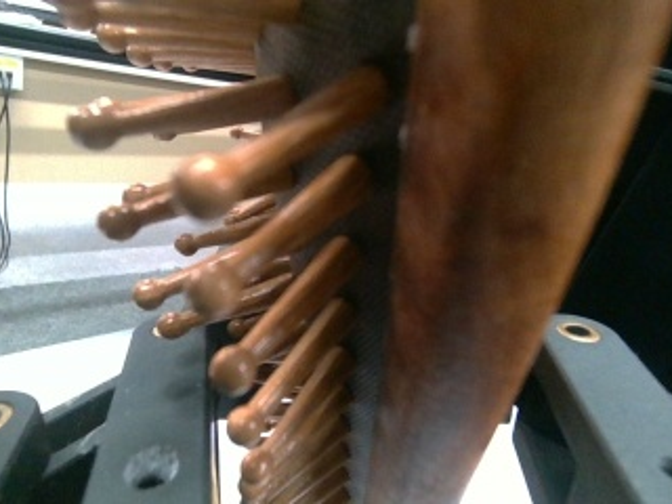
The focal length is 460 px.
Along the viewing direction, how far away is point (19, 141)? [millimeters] 1168
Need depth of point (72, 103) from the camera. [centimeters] 120.8
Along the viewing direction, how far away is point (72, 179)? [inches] 51.3
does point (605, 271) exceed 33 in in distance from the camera yes
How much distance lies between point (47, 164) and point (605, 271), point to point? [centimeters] 147.8
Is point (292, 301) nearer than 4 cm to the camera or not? no
